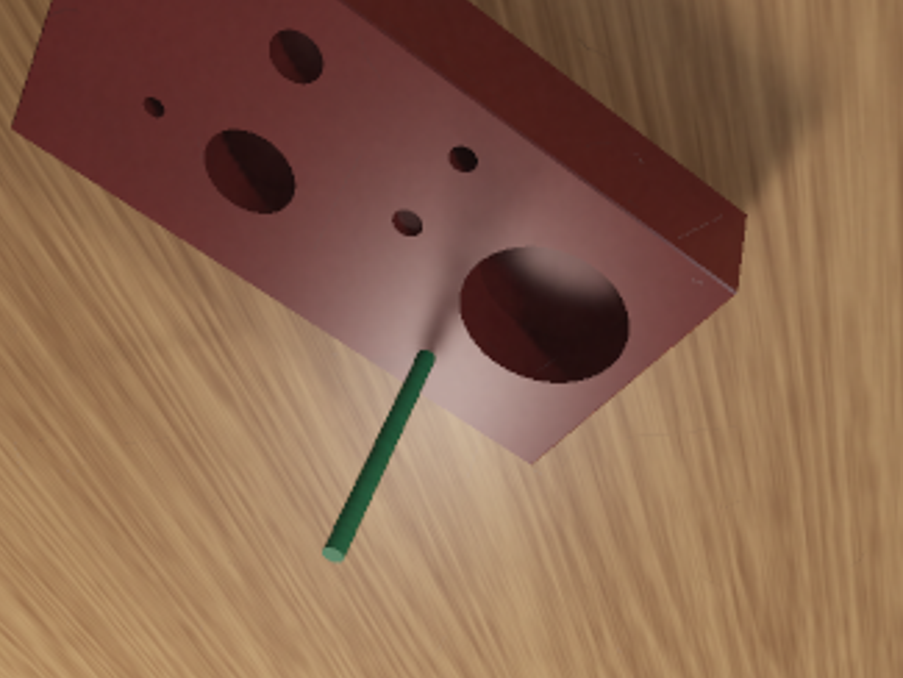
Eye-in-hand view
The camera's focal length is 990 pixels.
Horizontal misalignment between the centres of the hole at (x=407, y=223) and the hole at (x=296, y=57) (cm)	4.1
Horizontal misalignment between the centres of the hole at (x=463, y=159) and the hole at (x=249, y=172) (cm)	5.0
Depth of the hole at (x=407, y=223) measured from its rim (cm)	0.3
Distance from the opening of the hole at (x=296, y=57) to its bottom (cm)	0.6
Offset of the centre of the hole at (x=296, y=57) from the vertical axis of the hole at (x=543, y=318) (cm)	7.7
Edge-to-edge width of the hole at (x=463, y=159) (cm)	0.6
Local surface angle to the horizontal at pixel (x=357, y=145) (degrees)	0
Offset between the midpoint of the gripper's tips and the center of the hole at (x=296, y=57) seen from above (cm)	7.6
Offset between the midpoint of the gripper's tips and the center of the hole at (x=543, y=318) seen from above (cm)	4.4
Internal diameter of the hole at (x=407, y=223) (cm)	0.7
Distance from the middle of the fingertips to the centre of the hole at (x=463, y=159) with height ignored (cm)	4.0
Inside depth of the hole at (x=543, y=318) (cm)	1.7
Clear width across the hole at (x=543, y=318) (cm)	4.0
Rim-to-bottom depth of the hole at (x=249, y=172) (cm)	1.2
